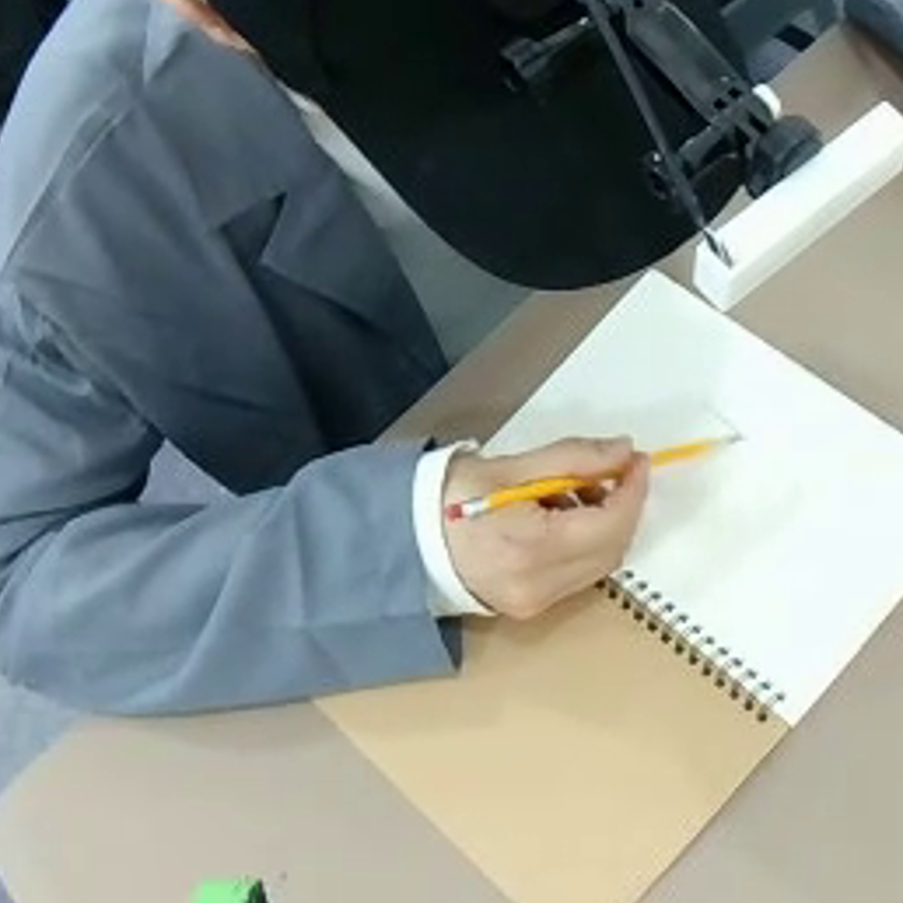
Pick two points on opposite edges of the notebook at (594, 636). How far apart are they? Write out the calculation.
Physical size ≈ 27.7 cm
Endpoints: (430, 818), (823, 386)
Size in pixels = sqrt((823 - 430)^2 + (818 - 386)^2) = 584 px
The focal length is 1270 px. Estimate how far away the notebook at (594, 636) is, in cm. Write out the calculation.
Depth = focal length * physical size / size in pixels = 1270 * 27.7 / 584 = 60.2 cm
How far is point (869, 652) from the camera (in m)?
0.548
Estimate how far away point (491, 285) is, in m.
0.685
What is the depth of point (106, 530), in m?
0.614
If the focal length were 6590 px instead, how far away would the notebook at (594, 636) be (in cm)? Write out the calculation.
Depth = focal length * physical size / size in pixels = 6590 * 27.7 / 584 = 312.6 cm
